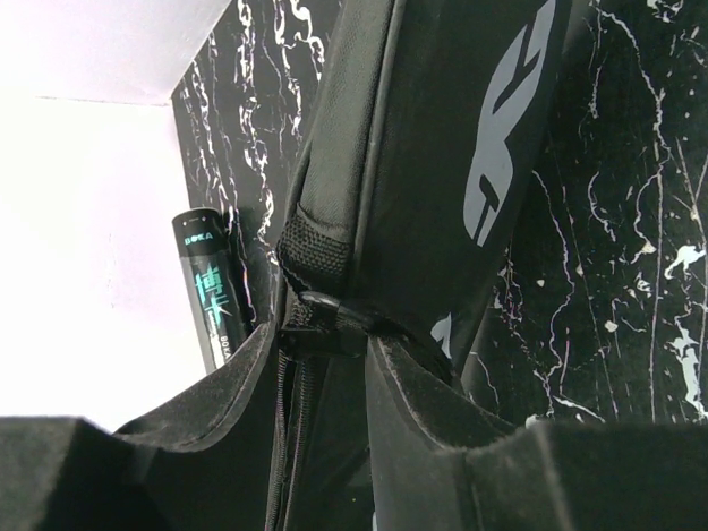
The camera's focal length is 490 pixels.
Q: Give me the depth of the surface at x=9, y=347.
A: 64.1cm
Q: Give me the depth of the surface at x=368, y=88.
A: 13.4cm
Q: Give me the depth of the surface at x=393, y=191.
A: 14.7cm
Q: Give me the depth of the surface at x=556, y=379.
A: 31.7cm
Q: Give me the depth of the surface at x=169, y=194.
A: 81.8cm
Q: Give me the depth of the surface at x=401, y=442.
A: 6.6cm
